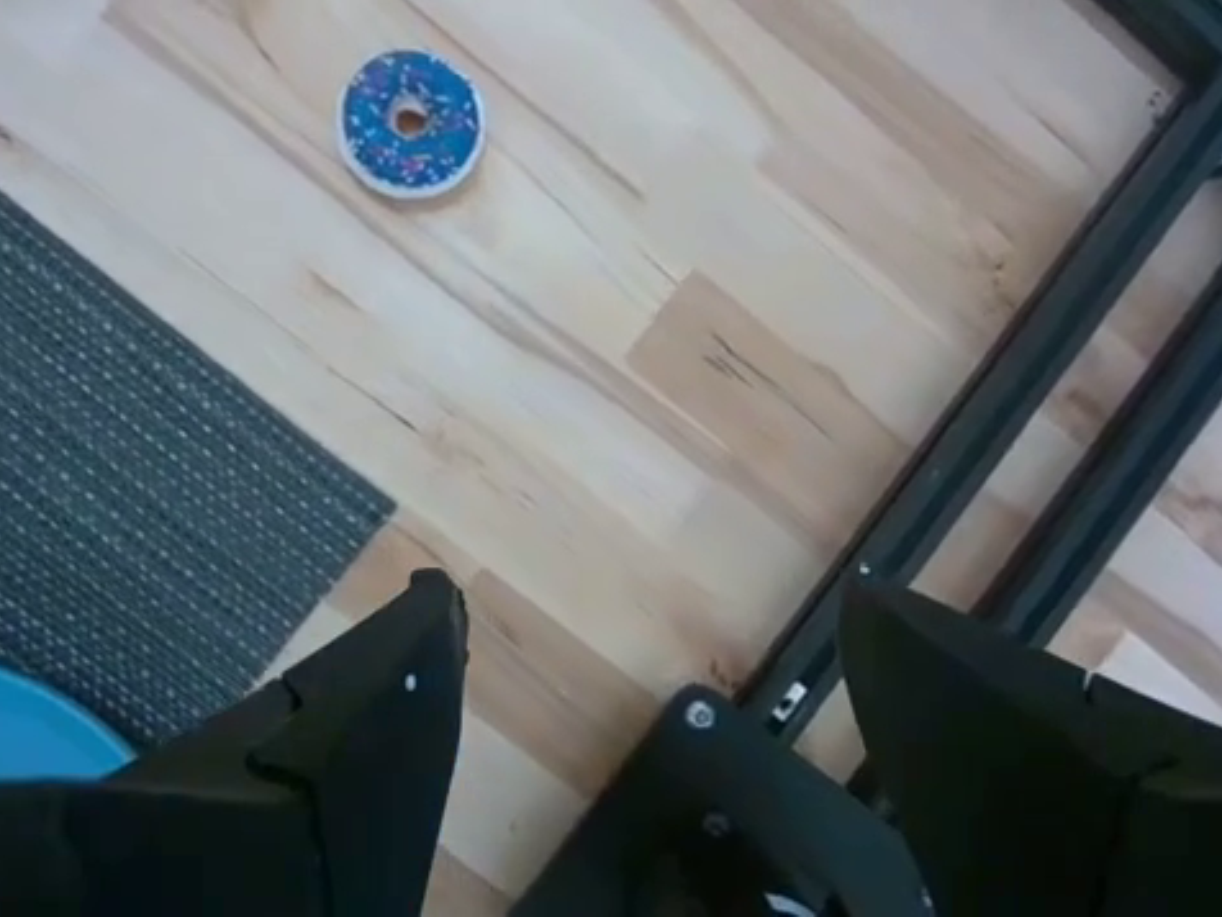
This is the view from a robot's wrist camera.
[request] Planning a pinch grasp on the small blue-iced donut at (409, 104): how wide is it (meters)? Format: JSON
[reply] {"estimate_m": 0.05}
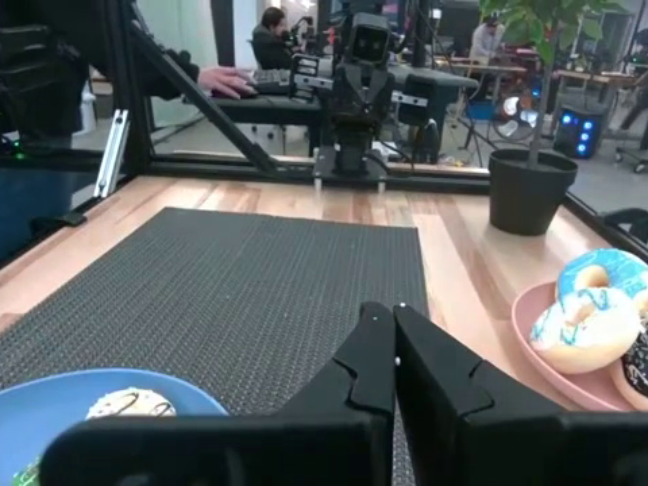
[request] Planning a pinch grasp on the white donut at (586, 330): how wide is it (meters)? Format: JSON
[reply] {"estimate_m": 0.08}
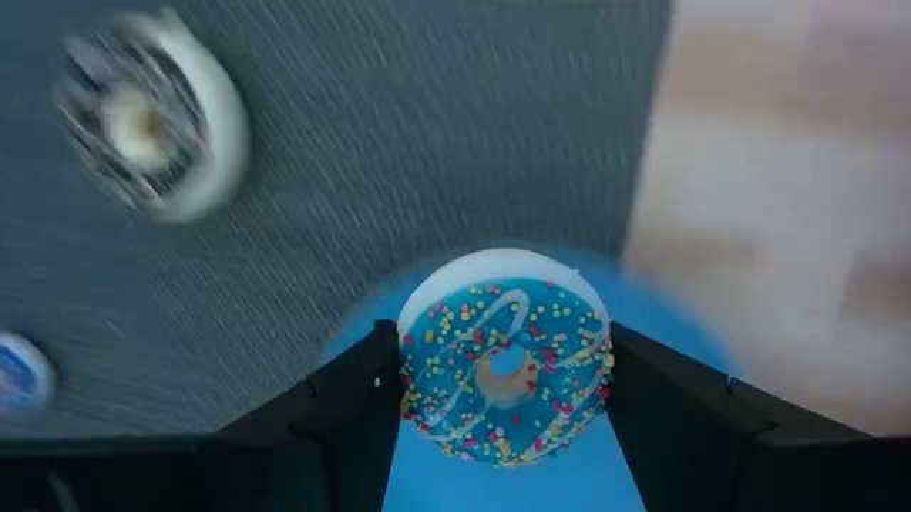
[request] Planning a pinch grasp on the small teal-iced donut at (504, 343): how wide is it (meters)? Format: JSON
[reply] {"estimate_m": 0.04}
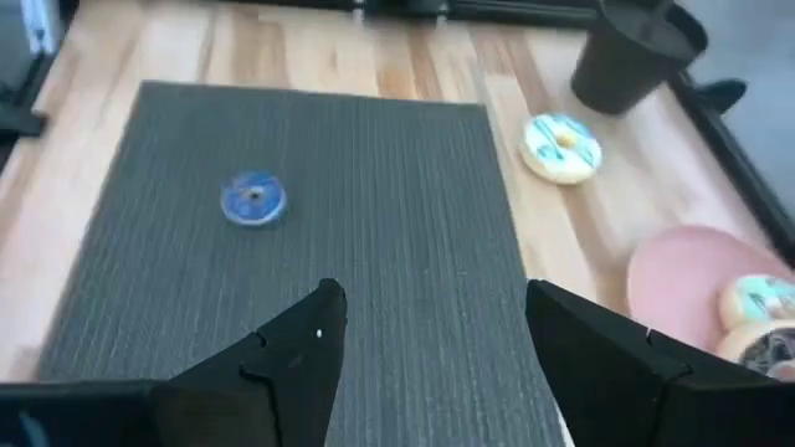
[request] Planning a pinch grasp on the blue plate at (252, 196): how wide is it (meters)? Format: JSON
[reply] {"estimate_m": 0.05}
